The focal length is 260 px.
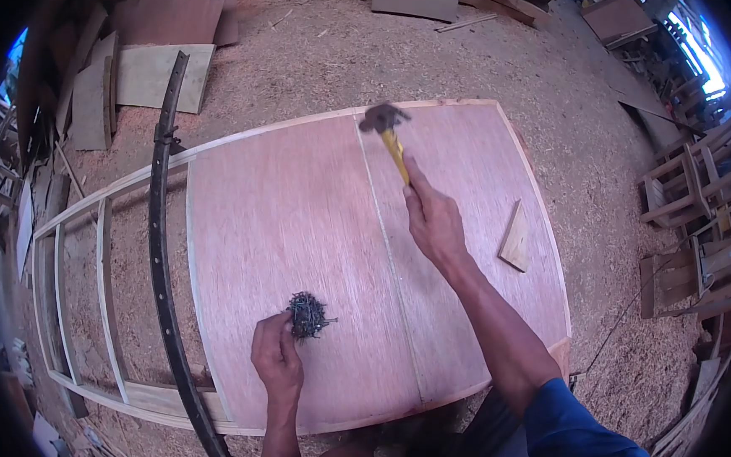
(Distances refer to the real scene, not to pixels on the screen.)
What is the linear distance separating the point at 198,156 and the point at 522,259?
2.654ft

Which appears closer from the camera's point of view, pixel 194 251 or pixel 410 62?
pixel 194 251

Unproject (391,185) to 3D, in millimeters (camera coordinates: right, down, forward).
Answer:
(55, -91, 536)

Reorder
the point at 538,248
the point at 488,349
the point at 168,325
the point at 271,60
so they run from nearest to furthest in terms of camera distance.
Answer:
1. the point at 488,349
2. the point at 168,325
3. the point at 538,248
4. the point at 271,60

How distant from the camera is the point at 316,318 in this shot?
0.44m

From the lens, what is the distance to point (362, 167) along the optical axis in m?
0.54

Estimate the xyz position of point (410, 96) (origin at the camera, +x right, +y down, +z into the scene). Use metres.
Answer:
(0.150, -0.437, 0.764)

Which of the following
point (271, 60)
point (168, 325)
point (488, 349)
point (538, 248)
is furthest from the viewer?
point (271, 60)

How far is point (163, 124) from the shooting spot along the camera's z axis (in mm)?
463

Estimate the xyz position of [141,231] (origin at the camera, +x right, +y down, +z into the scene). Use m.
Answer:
(-0.766, 0.013, 0.631)

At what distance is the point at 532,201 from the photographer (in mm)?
551

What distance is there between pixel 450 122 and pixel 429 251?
0.39 meters

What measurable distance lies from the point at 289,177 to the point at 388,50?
2.247 ft

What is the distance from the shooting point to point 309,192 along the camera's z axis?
1.708ft

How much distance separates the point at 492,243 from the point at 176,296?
0.87 metres

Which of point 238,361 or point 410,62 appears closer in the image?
point 238,361

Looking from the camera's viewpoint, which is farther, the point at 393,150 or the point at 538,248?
the point at 538,248

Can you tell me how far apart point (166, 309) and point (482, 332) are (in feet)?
1.93

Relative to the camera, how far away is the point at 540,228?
1.747ft

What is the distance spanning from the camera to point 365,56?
2.599 feet

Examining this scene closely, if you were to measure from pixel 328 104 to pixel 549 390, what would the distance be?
0.88 m

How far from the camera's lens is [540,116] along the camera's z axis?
32.12 inches

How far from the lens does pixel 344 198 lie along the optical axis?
0.52 m
